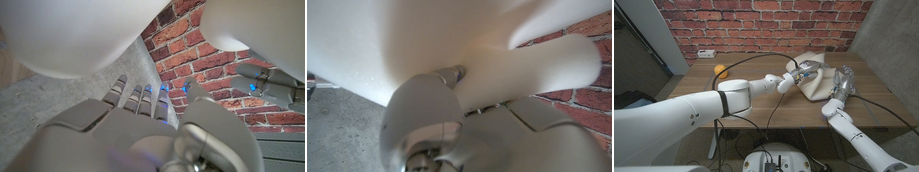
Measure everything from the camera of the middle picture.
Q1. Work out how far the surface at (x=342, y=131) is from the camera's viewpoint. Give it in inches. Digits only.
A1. 20.3

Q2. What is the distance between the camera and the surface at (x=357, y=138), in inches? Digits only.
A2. 20.9

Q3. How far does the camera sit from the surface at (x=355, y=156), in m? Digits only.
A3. 0.550

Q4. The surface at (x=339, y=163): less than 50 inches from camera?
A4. yes

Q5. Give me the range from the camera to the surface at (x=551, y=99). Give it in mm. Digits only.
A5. 442

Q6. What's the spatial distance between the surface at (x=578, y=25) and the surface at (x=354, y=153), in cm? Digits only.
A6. 105.8

